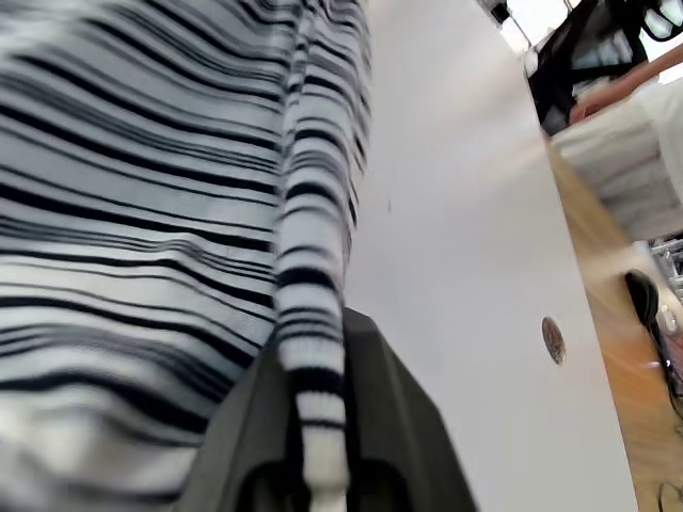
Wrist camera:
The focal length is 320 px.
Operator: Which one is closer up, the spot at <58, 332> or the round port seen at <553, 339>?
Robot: The spot at <58, 332>.
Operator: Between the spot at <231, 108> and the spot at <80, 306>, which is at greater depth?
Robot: the spot at <231, 108>
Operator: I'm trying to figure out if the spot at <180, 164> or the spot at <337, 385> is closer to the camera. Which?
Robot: The spot at <337, 385>, it seems.
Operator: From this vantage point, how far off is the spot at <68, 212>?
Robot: I'd estimate 0.094 m.
